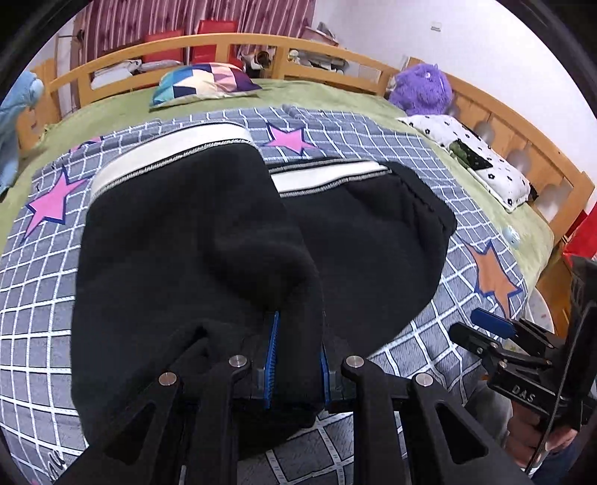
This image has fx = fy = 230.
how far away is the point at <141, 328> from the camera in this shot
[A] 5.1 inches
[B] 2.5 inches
[A] 5.1 inches
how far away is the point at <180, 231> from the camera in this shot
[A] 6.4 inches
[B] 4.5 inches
[A] 6.4 inches
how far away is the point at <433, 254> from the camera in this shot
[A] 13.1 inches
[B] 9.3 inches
[B] 9.3 inches
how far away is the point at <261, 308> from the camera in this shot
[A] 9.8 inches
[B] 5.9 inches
[B] 5.9 inches
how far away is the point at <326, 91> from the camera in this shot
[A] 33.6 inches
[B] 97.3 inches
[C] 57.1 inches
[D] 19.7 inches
[A] 33.6 inches
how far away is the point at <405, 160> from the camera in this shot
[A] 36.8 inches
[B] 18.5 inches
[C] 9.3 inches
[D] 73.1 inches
[B] 18.5 inches
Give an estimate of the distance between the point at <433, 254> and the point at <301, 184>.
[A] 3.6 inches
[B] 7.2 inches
[B] 7.2 inches
